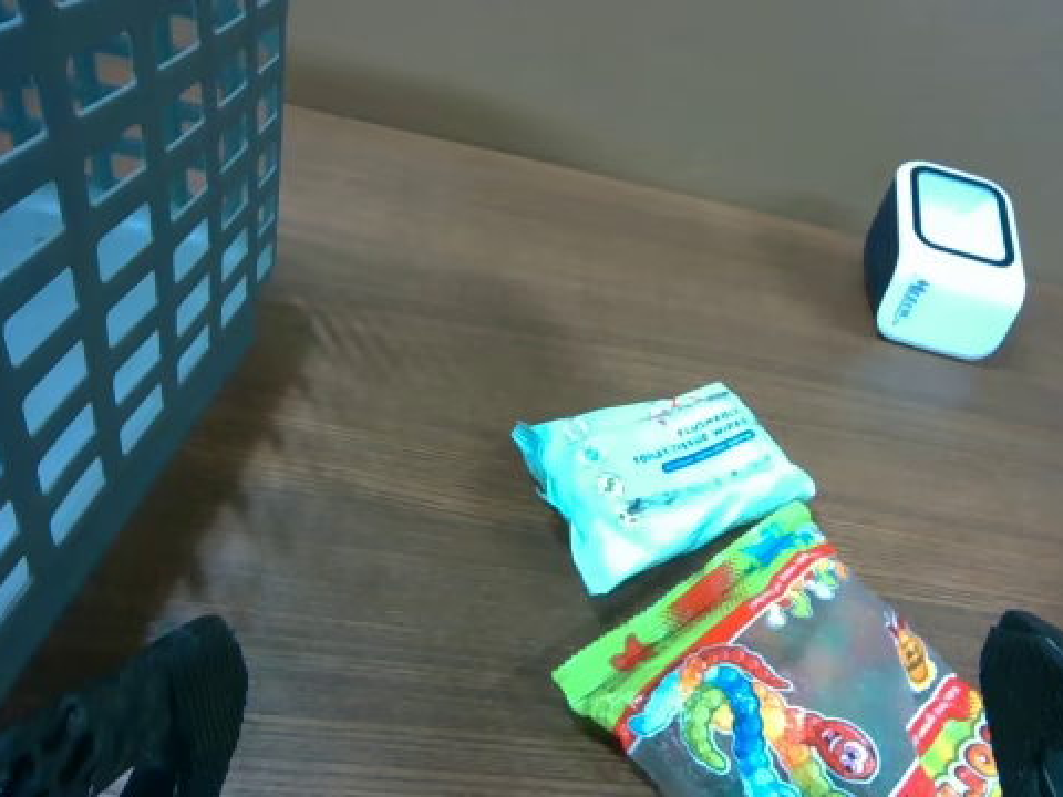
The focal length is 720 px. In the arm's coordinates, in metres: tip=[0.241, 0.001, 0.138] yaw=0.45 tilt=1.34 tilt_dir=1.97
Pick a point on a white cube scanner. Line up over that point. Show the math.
White cube scanner: pixel (942, 257)
Going straight down, the gripper lands: below the picture
Gap right in the picture: about 0.235 m
Gap up in the picture: about 0.362 m
Picture right, in the arm's axes = (cos(yaw), sin(yaw)) = (cos(0.45), sin(0.45)) = (0.900, 0.435)
Picture up, in the arm's axes = (-sin(yaw), cos(yaw)) = (-0.435, 0.900)
Move = gap right * picture right + gap up * picture up = 0.235 * (0.900, 0.435) + 0.362 * (-0.435, 0.900) = (0.054, 0.428) m
Goal = tip + move = (0.241, 0.001) + (0.054, 0.428) = (0.295, 0.429) m
Length of the move = sqrt(0.054^2 + 0.428^2) = 0.431 m
Lined up to begin with (within 0.02 m)? 0.431 >= 0.02, so no
